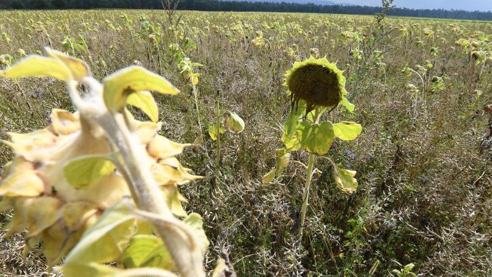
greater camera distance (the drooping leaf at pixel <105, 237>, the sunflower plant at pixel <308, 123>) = the sunflower plant
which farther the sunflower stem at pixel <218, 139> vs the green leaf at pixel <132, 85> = the sunflower stem
